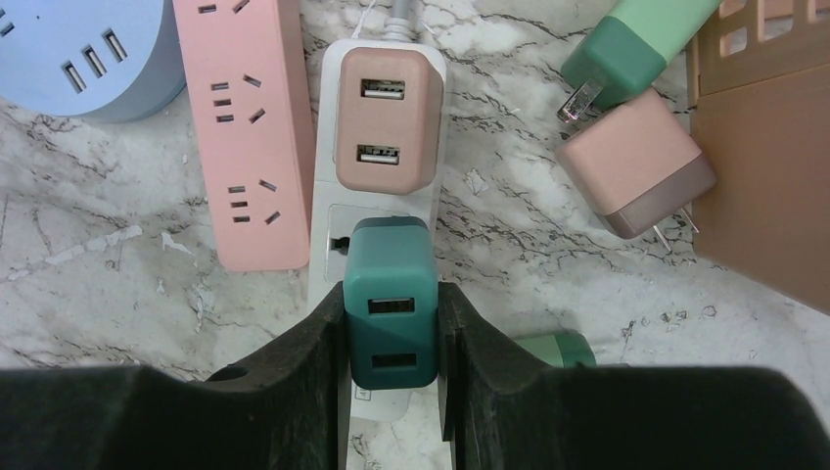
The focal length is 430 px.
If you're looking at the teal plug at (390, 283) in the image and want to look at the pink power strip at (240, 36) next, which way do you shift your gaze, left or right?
left

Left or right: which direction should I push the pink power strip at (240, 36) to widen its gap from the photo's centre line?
left

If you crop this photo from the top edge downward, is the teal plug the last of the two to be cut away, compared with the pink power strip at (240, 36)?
yes

